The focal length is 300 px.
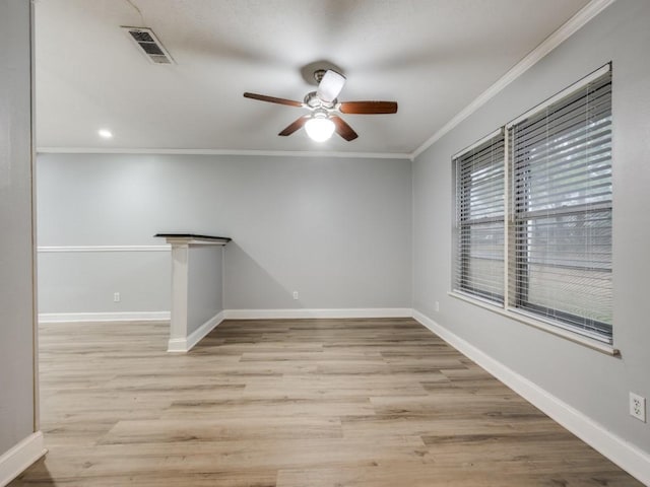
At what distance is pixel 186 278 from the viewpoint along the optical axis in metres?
3.01

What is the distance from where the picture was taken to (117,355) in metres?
2.90

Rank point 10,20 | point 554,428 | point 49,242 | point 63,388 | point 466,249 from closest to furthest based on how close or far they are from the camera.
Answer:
point 10,20 < point 554,428 < point 63,388 < point 466,249 < point 49,242

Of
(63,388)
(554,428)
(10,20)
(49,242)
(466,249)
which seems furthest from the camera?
(49,242)

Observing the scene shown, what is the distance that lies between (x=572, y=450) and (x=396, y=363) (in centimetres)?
131

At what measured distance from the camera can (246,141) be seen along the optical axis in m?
3.90

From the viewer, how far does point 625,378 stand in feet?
4.80

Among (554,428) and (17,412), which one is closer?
(17,412)

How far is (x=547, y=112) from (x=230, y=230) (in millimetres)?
3752

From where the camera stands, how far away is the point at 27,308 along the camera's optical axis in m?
1.46

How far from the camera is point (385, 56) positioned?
2.10 m

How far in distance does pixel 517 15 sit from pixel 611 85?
651 mm

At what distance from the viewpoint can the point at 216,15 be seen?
1745mm

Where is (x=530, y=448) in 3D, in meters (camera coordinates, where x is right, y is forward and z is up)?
(1.09, 1.58, -1.09)

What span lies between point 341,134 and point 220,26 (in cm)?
128

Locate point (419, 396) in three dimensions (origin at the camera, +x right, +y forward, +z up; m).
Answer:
(0.67, 2.12, -1.09)

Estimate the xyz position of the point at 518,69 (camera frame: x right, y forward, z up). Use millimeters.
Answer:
(1436, 2215, 1293)

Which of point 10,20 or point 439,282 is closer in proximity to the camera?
point 10,20

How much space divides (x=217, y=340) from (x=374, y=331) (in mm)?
1848

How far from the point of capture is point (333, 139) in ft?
12.5

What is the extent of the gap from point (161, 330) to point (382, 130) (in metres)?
3.63

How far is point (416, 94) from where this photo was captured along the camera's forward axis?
267cm

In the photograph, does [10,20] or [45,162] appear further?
[45,162]
